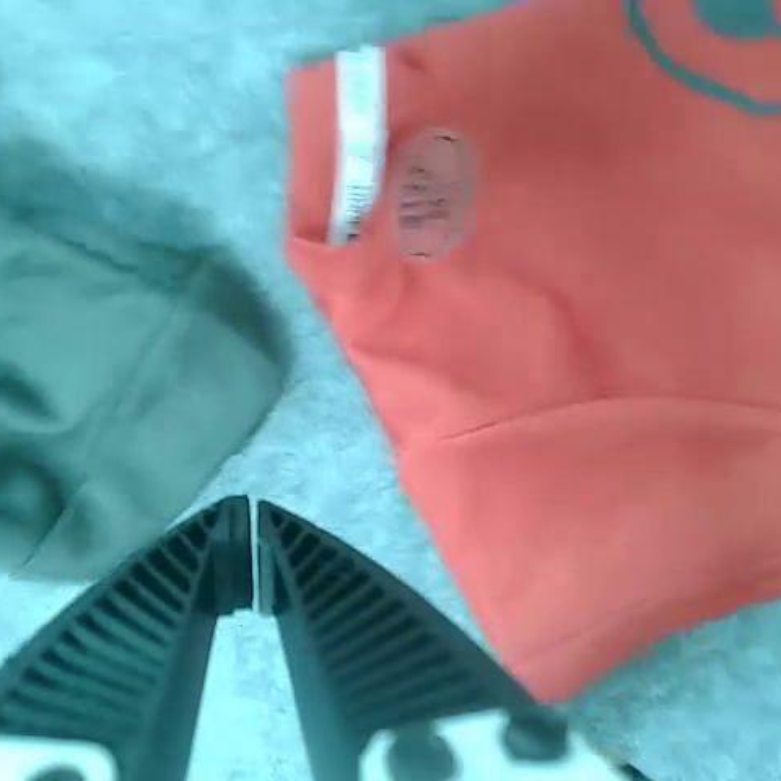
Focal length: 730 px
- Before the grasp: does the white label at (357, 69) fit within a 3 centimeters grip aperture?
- yep
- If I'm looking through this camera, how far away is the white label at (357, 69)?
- around 20.5 centimeters
